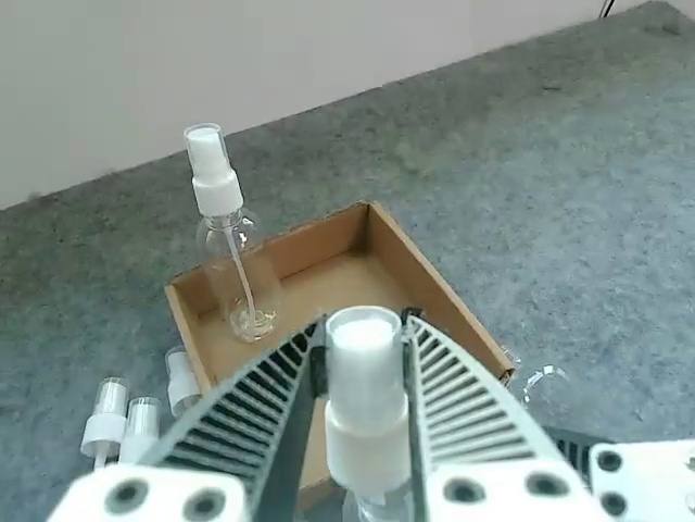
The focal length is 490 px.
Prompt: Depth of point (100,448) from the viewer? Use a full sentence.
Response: Point (100,448) appears at a camera distance of 0.310 m.

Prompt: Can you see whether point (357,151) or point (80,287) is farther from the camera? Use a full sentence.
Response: When point (357,151) and point (80,287) are compared by camera distance, the farther is point (357,151).

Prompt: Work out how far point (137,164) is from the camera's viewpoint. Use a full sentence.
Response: Seen from the camera, point (137,164) lies at a depth of 0.496 m.

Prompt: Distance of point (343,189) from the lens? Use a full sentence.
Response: Relative to the camera, point (343,189) sits at a depth of 0.454 m.

